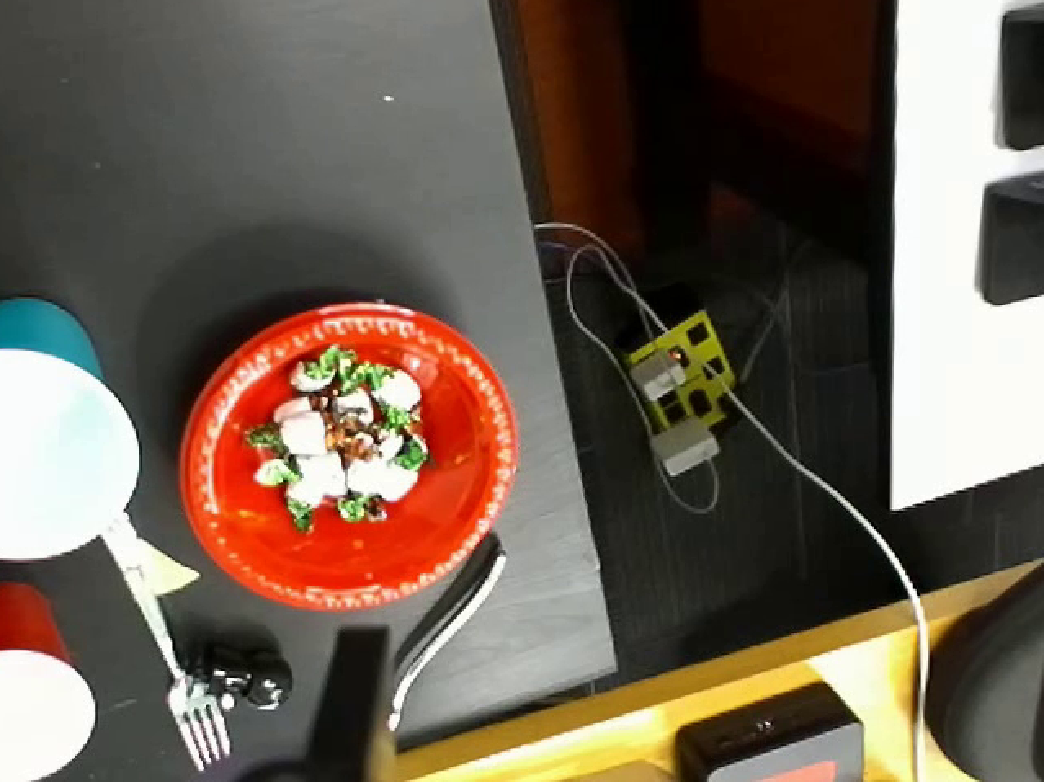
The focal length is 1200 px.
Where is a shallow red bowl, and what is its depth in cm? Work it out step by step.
Position in the image: (348, 568)
Edges: (186, 511), (509, 403)
Span in pixels = √((509 - 186)² + (511 - 403)²) = 341 px
Real span ≈ 18.0 cm
Distance from the camera = focal length × real span / span in pixels = 1200 × 18.0 / 341 = 63.3 cm
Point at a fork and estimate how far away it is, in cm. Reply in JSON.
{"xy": [195, 707], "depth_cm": 75.1}
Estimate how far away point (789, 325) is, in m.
1.740
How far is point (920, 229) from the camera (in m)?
0.840
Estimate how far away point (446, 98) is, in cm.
59.9
